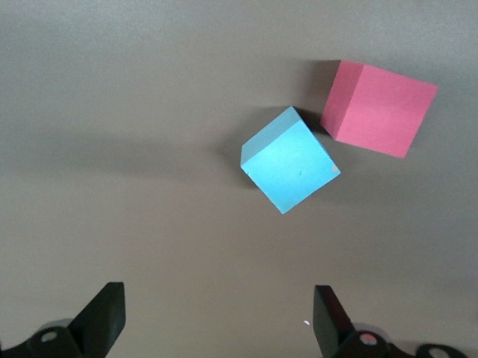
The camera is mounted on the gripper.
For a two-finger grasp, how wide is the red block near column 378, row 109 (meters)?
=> 0.081 meters
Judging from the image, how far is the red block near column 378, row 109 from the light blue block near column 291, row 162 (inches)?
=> 3.0 inches
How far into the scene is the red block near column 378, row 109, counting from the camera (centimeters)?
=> 24.3 centimeters
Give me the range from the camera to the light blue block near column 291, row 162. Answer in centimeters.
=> 26.3 centimeters
